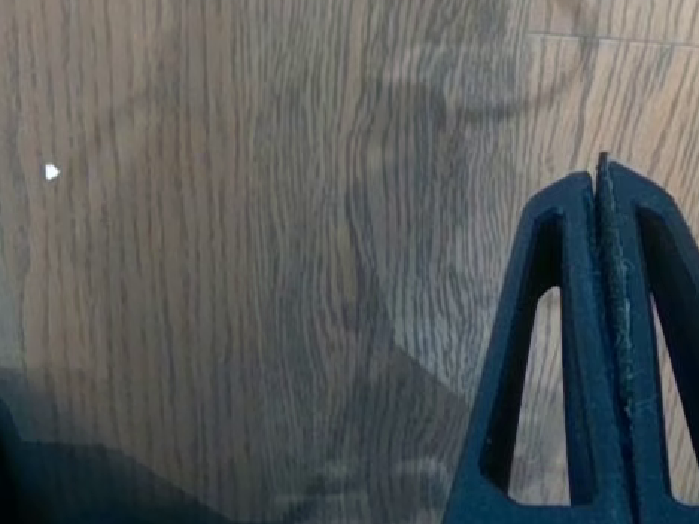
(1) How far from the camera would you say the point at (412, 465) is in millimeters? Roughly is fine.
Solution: 522
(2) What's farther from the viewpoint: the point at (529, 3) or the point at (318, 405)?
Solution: point at (318, 405)
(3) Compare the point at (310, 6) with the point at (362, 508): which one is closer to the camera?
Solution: point at (310, 6)
